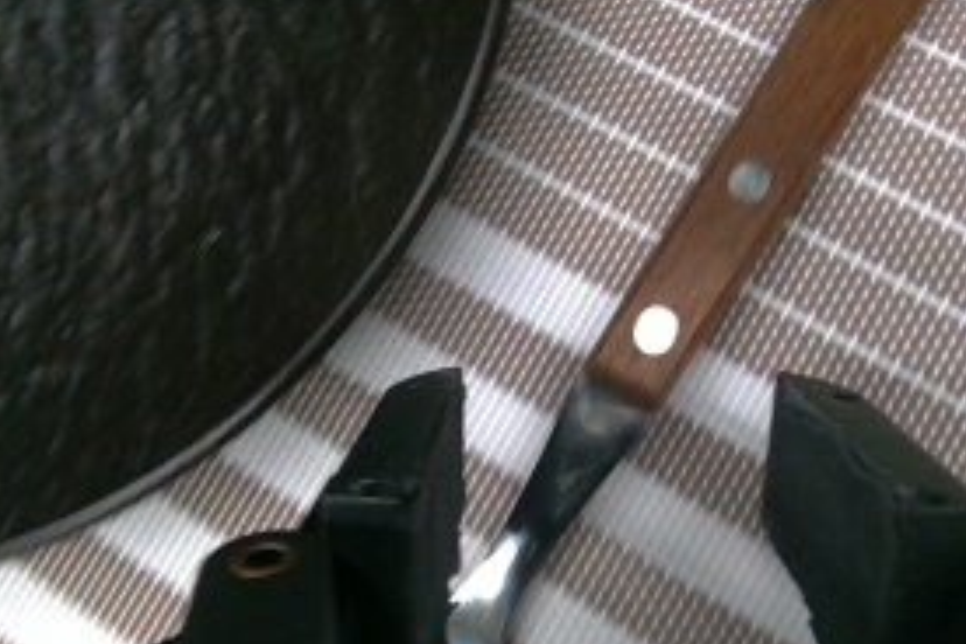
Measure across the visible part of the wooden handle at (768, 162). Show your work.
True span ~ 1.6 cm
Edges: (724, 135), (808, 187)
Span in the image = sqrt((808 - 724)**2 + (187 - 135)**2) = 99 px
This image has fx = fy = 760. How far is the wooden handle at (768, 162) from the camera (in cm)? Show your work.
Distance = focal length * true span / span in the image = 760 * 1.6 / 99 = 12.3 cm
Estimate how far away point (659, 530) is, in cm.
12.4
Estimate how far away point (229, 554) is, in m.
0.07
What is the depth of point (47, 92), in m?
0.14
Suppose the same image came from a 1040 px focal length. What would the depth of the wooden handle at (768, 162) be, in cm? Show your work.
Distance = focal length * true span / span in the image = 1040 * 1.6 / 99 = 16.8 cm
